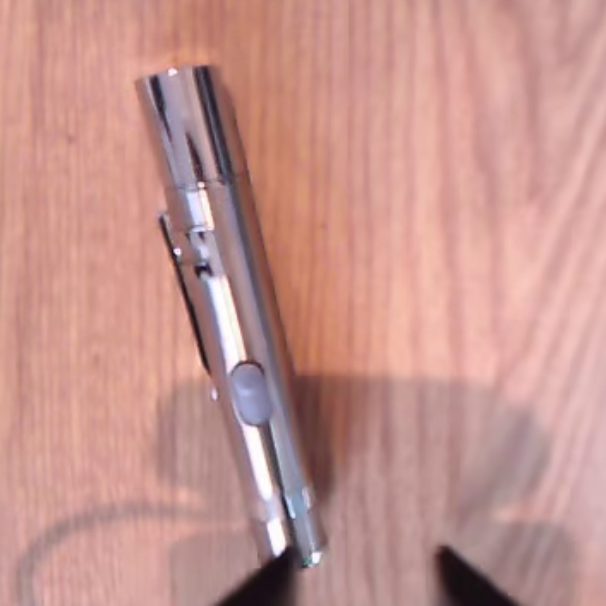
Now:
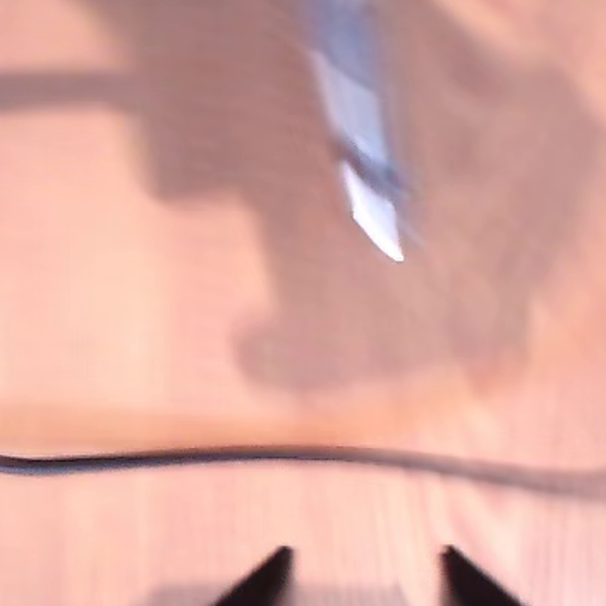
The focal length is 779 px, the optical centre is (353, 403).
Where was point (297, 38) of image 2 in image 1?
out of view
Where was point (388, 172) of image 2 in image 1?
out of view
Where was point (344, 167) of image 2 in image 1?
out of view
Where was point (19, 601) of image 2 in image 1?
out of view
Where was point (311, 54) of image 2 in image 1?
out of view
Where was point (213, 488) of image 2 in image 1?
out of view
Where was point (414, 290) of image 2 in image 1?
out of view
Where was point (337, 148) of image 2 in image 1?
out of view
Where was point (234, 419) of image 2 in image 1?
out of view
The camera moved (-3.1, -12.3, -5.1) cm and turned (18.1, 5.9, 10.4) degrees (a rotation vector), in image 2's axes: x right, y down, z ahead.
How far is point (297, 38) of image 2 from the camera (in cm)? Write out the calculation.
In image 1: out of view, so can't triangulate
Depth ~ 24.0 cm
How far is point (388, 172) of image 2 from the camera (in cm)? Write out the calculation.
In image 1: out of view, so can't triangulate
Depth ~ 24.8 cm
